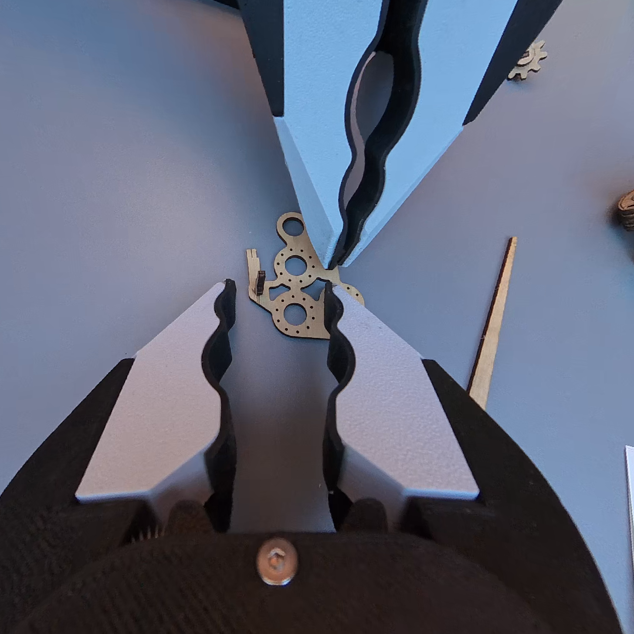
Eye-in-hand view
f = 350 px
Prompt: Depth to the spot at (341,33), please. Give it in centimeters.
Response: Approx. 9.3 cm

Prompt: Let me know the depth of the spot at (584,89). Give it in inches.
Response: Approx. 9.4 in

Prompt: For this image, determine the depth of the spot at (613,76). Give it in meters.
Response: Approx. 0.248 m

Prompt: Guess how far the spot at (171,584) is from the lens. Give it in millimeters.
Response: Approx. 46 mm

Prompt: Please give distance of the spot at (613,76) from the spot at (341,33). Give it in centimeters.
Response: Approx. 25.3 cm

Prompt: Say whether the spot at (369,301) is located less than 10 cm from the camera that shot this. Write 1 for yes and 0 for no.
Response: 0

